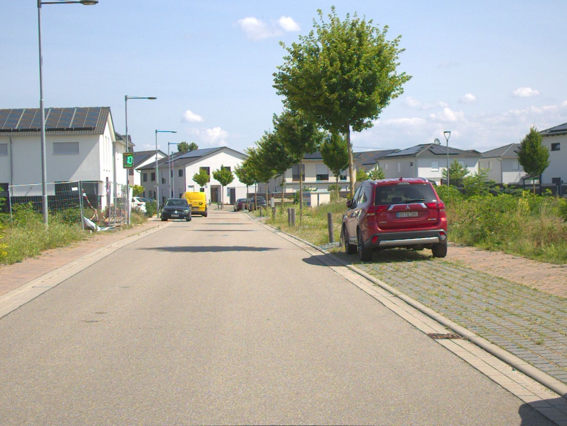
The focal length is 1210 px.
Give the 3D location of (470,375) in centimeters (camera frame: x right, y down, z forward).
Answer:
(156, 135, 1014)

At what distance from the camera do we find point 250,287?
62.6 ft

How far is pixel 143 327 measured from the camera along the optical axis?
13.6 meters

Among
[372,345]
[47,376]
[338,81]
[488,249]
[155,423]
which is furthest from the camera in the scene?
[338,81]

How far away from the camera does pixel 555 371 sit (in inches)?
401

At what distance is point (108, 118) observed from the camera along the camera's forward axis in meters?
78.8

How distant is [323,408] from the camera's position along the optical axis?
28.2 ft

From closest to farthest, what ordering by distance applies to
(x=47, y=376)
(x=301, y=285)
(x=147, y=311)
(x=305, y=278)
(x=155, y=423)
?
1. (x=155, y=423)
2. (x=47, y=376)
3. (x=147, y=311)
4. (x=301, y=285)
5. (x=305, y=278)

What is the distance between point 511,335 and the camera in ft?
41.3

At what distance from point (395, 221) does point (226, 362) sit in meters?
13.8

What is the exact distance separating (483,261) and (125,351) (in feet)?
42.8

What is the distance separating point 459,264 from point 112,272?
6458 millimetres

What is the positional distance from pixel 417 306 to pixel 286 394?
717 cm

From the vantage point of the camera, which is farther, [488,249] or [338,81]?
[338,81]

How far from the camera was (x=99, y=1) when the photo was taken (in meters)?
31.7

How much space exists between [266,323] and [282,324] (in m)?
0.20

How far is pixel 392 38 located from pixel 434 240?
8.22 metres

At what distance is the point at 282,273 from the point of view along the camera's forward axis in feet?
72.7

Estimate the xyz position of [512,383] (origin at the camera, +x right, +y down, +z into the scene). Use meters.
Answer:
(1.83, 1.35, 9.73)

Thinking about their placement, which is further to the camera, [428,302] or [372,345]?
[428,302]

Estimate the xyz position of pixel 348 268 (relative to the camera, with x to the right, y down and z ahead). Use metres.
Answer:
(1.27, 1.07, 23.57)

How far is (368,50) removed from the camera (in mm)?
30160

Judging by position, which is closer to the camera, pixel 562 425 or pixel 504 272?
pixel 562 425
